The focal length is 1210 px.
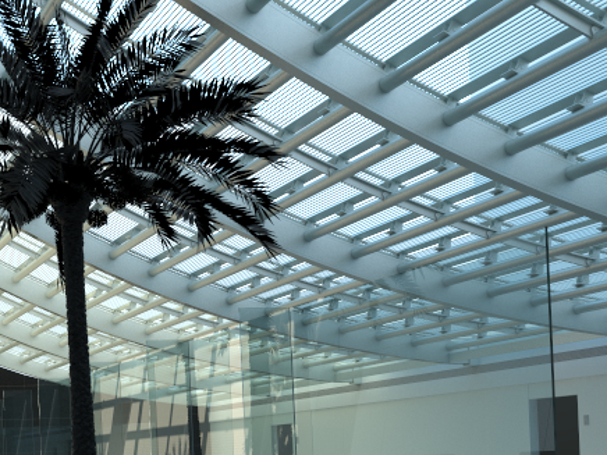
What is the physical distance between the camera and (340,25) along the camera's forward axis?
48.3ft

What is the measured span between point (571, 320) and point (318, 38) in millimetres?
10512

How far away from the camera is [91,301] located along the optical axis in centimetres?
3105

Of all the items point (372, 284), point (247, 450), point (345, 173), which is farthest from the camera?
point (345, 173)

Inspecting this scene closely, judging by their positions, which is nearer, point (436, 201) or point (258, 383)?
point (258, 383)

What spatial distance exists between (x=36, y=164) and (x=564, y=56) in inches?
225

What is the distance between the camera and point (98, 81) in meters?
14.6

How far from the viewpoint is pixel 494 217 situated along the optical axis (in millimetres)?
19806

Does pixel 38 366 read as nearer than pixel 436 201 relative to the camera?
No

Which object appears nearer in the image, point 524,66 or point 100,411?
point 524,66

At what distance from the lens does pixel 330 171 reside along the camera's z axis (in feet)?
61.5

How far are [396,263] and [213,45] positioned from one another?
7443 millimetres

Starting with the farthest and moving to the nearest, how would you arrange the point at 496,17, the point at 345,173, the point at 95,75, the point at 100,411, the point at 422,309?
the point at 345,173, the point at 100,411, the point at 95,75, the point at 496,17, the point at 422,309

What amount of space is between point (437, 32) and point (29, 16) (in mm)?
4661

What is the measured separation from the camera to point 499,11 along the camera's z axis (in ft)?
43.9

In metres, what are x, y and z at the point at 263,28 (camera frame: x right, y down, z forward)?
(-0.49, -2.31, 15.13)

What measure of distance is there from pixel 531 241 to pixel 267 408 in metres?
3.88

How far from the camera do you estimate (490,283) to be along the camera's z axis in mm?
8490

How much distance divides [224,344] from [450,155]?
4.61 meters

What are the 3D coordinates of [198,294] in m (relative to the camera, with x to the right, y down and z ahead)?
(-2.33, 1.47, 27.16)

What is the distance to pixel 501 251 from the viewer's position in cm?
839

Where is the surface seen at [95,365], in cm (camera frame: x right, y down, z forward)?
(-283, 184, 1636)

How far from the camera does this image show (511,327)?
8.24 m
